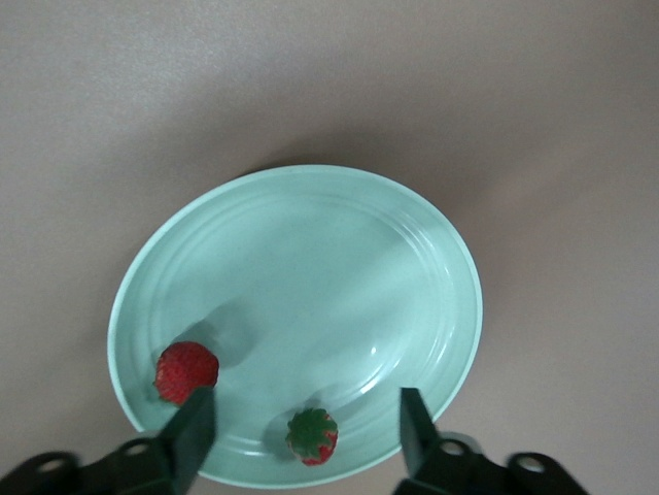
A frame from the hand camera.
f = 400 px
the plate at column 299, row 258 depth (cm): 21
point column 268, row 416 or point column 33, row 316 in front: point column 33, row 316
